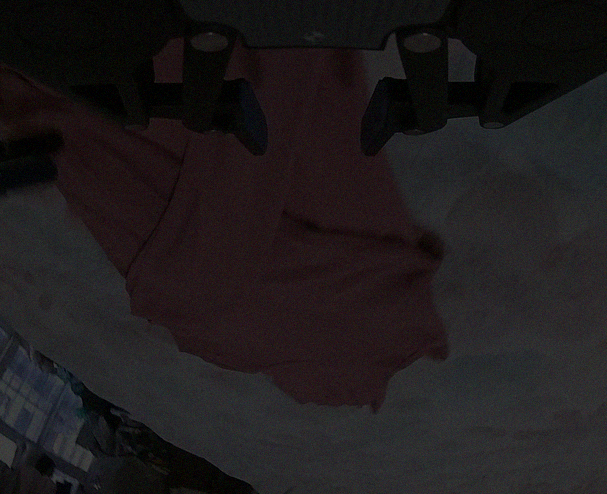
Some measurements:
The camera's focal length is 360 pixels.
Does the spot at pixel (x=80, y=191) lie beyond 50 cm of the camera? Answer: No.
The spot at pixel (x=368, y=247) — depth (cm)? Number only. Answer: 28.5
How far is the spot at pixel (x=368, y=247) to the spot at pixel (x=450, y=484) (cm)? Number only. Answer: 118.4
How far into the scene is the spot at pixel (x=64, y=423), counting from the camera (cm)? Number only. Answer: 260.7
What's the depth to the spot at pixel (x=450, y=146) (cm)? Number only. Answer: 21.8
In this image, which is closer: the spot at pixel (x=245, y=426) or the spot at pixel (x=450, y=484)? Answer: spot at pixel (x=245, y=426)
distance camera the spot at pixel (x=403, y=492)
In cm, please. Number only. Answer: 112.9
